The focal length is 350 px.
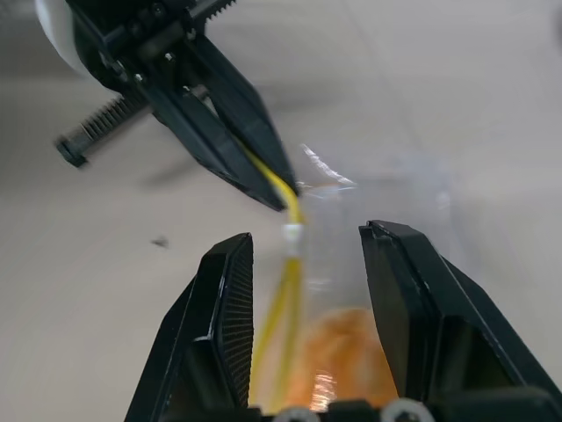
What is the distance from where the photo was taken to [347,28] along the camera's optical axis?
30.6 centimetres

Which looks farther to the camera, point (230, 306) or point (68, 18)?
point (68, 18)

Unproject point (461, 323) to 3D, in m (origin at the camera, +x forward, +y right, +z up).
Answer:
(0.061, 0.033, -0.020)

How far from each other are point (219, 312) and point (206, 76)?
0.104 m

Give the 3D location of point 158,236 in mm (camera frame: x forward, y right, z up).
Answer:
(199, -68, -14)

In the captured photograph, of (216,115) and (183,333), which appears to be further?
(216,115)

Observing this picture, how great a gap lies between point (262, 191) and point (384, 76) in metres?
0.212

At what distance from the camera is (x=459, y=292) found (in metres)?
0.064

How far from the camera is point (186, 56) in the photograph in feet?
0.451

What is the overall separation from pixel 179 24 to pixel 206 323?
0.391 feet

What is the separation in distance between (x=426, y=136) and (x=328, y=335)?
17.0 centimetres

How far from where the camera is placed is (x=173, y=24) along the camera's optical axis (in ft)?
0.435

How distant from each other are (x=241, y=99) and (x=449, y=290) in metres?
0.104

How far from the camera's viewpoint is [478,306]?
0.063 meters

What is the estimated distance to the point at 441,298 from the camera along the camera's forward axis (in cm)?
6.3

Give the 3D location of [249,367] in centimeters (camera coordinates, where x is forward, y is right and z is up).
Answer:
(7.8, -0.6, -3.5)

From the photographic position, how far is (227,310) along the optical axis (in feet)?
0.226

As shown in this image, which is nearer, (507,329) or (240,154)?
(507,329)

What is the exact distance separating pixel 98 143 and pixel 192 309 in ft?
0.378

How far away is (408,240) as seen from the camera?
0.249 ft

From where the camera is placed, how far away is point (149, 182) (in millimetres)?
208
